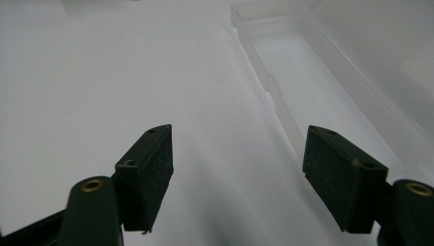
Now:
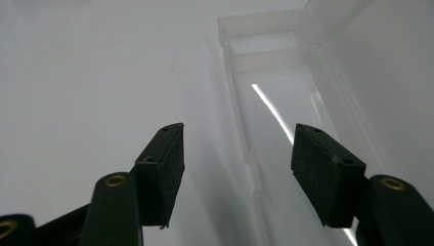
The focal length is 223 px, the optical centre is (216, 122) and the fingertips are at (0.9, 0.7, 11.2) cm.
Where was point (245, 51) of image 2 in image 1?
[253, 23]
